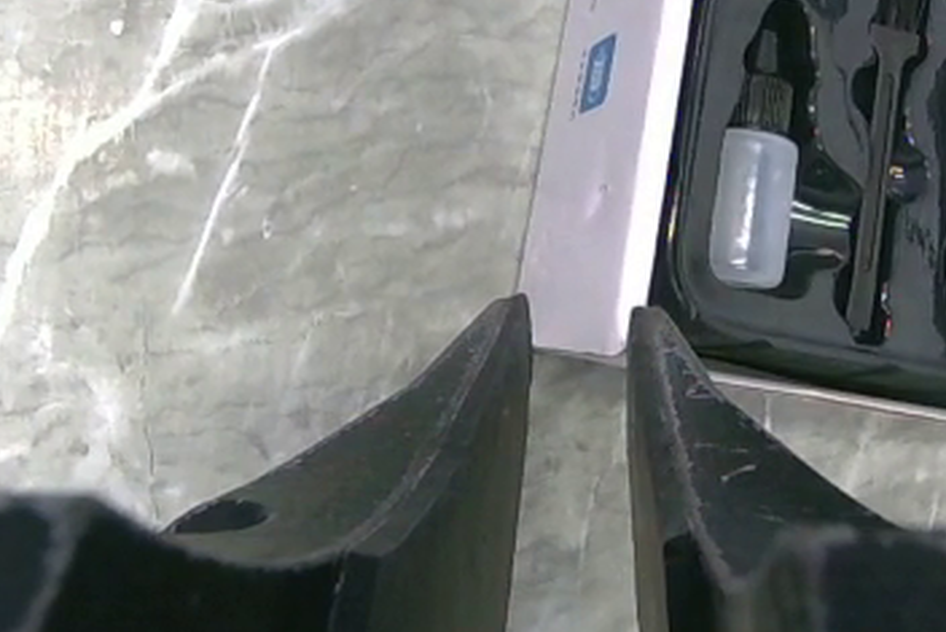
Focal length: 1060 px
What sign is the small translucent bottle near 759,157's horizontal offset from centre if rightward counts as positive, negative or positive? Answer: positive
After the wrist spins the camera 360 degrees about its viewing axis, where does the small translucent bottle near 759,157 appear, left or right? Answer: right
